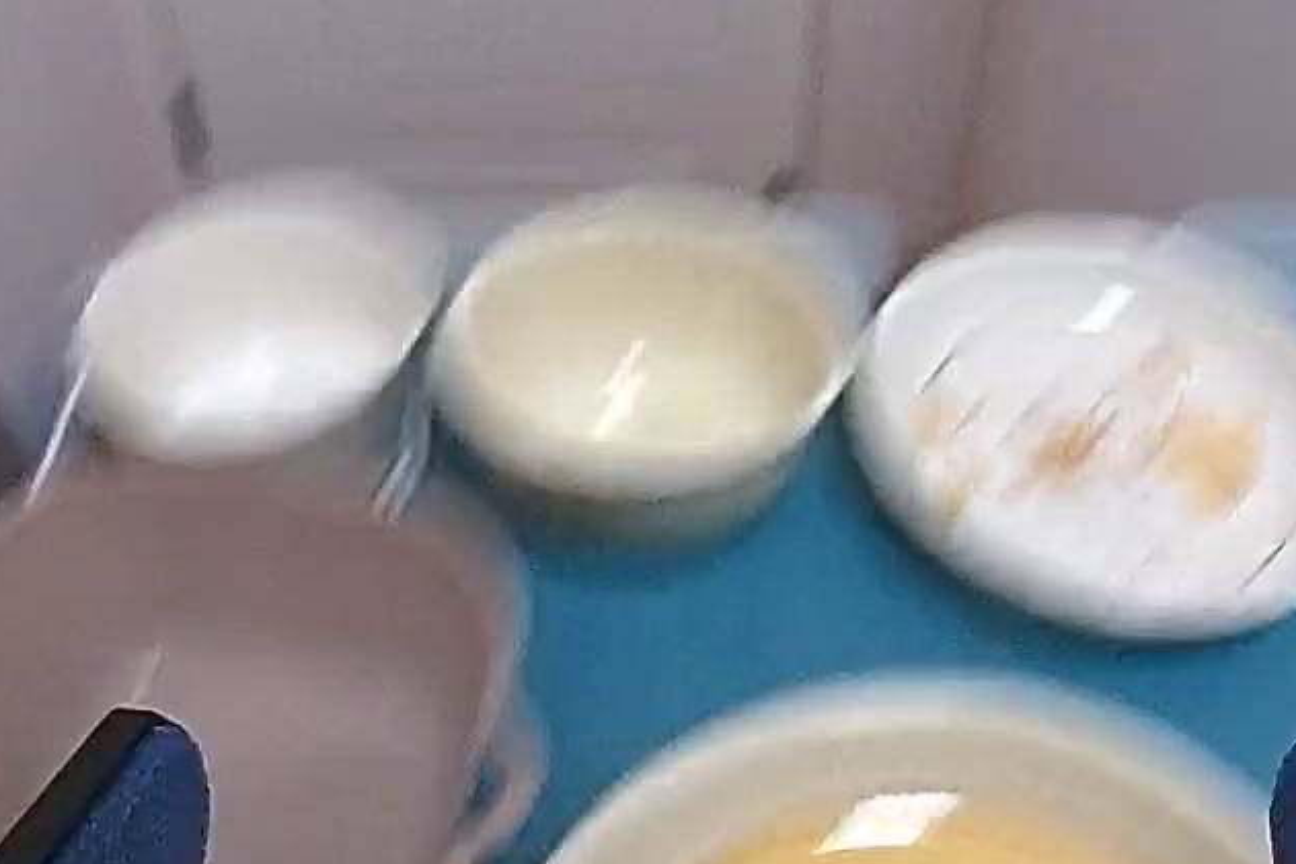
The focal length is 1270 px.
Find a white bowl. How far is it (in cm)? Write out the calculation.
Position in the image: (635, 356)
Endpoints: (458, 293), (831, 405)
Span in the image = sqrt((831 - 458)**2 + (405 - 293)**2) = 389 px
True span ~ 12.7 cm
Distance = focal length * true span / span in the image = 1270 * 12.7 / 389 = 41.5 cm
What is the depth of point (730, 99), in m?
1.43
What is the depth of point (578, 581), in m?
0.39
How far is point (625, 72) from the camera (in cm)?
142.7
